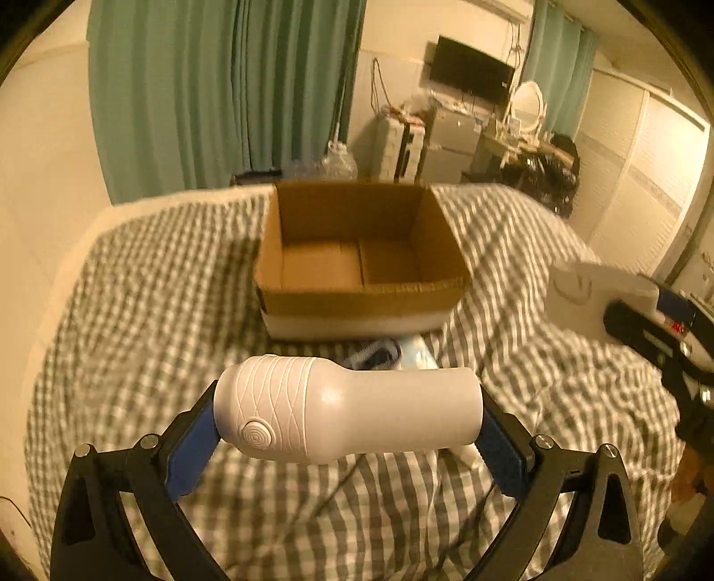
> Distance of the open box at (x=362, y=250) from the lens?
0.427 meters
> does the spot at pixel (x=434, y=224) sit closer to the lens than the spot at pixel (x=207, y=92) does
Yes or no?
Yes
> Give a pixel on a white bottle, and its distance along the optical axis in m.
(x=343, y=413), 0.087 meters
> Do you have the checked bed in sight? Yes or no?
Yes
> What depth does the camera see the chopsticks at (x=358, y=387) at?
Not in this picture
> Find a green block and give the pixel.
Not in view
